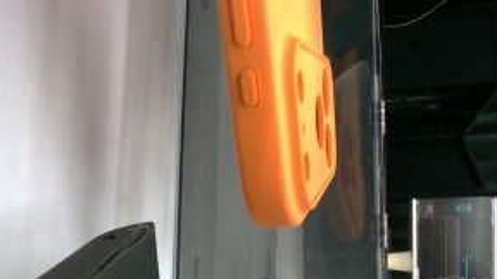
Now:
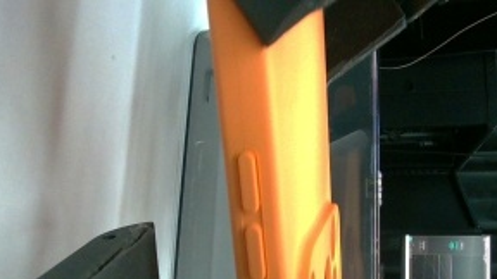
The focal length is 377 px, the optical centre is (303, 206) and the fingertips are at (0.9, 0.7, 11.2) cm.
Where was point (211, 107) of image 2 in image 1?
[209, 12]
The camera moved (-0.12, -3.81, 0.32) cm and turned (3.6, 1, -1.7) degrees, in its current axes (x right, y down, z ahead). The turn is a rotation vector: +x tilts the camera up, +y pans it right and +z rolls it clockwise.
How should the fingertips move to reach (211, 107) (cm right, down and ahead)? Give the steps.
In image 1: (209, 12)
Lens distortion: small
With the camera's turn undone = (209, 12) rotated by (-3.6, -1, 1.7) degrees = (210, 38)
Parallax in y = 38 - 107 = -69 px
Pixels from centre = 38 - 206 = -168 px
Depth = (focal length * move down - pixels from centre * move ahead) / parallax = (377 * (-3.81) - (-168) * 0.32) / (-69) = (-1436.37 - (-53.76)) / (-69) = -1382.61 / (-69) = 20.0 cm
Right of the camera = (x - centre x) * depth / focal length = (211 - 303) * 20.0 / 377 = -4.9 cm
Down from the camera = (y - centre y) * depth / focal length = (107 - 206) * 20.0 / 377 = -5.3 cm
From the fingertips = (right, down, depth) - fingertips = (-4.9, -5.3, 20.0) - (0.9, 0.7, 11.2) = (-5.8, -6.0, 8.8) cm
Would closing now pinch that exact spot? no
